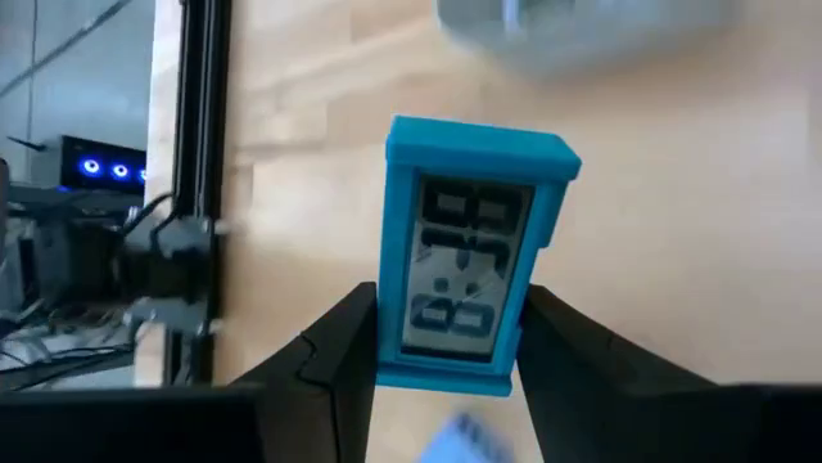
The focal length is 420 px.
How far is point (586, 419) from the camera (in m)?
0.067
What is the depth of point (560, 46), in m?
0.245
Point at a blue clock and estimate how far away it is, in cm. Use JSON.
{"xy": [478, 178], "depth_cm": 7.6}
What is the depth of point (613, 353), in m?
0.067
